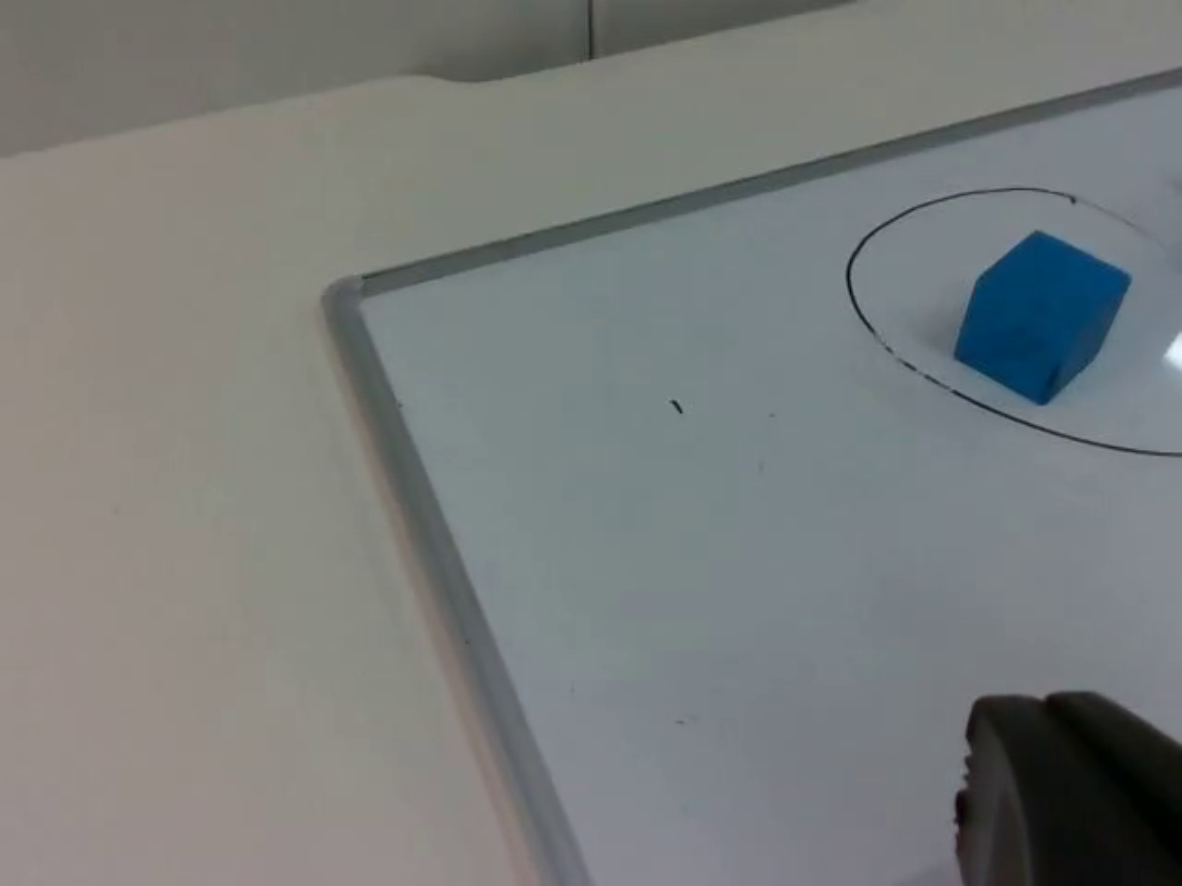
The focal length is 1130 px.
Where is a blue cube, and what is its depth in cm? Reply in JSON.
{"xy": [1042, 316], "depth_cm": 50.3}
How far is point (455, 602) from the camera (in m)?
0.455
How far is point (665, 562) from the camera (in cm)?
46.8
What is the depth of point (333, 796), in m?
0.400
